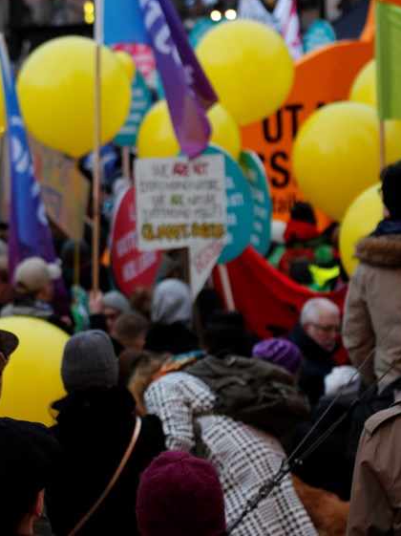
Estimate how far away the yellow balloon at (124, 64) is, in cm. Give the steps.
Opposite edges: (116, 50), (132, 79)
True size ≈ 28.8 cm
Size in pixels = √((132 − 116)² + (79 − 50)²) = 33 px
Focal length ≈ 1310 px
Depth = focal length × true size ÷ size in pixels = 1310 × 28.8 ÷ 33 = 1143.3 cm
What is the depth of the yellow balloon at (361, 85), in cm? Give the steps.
Opposite edges: (372, 59), (372, 106)
True size ≈ 34.7 cm
Size in pixels = 106 − 59 = 47 px
Depth = focal length × true size ÷ size in pixels = 1310 × 34.7 ÷ 47 = 967.2 cm
